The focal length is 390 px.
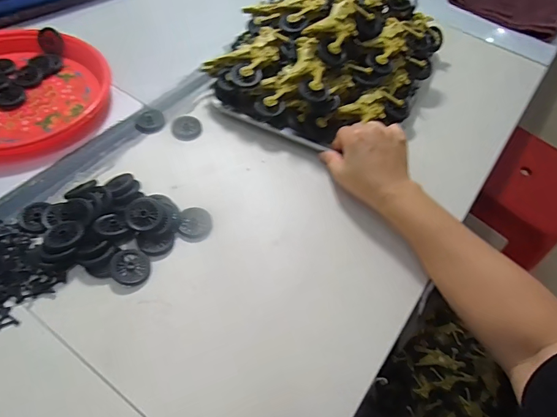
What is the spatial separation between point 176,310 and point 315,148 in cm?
26.5

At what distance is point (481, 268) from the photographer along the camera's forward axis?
1.186 feet

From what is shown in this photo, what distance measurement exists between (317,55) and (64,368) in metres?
0.440

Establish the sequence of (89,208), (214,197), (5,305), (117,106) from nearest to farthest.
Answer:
(5,305)
(89,208)
(214,197)
(117,106)

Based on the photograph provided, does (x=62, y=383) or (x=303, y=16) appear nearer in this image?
(x=62, y=383)

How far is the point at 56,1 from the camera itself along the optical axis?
671mm

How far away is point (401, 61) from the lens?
0.567 m

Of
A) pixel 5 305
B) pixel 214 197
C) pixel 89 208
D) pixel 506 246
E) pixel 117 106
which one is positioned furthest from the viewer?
pixel 506 246

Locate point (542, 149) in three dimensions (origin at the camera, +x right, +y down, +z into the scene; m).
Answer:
(0.684, -0.152, 1.013)

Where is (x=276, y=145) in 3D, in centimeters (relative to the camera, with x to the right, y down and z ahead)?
(-0.3, -8.2, 51.4)

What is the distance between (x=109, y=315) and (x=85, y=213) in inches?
4.39

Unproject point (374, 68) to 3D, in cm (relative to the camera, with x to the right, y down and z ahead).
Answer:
(12.9, -18.7, 53.4)

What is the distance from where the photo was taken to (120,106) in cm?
53.6

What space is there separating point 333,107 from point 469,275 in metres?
0.255

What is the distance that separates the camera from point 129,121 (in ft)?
1.699

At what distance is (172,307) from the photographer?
1.212 feet

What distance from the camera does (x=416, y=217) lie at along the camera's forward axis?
400mm

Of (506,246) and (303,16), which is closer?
(303,16)

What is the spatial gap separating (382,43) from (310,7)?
0.111 m

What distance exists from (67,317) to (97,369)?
2.37 inches

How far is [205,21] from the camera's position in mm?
842

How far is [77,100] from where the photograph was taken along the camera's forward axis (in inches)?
21.10
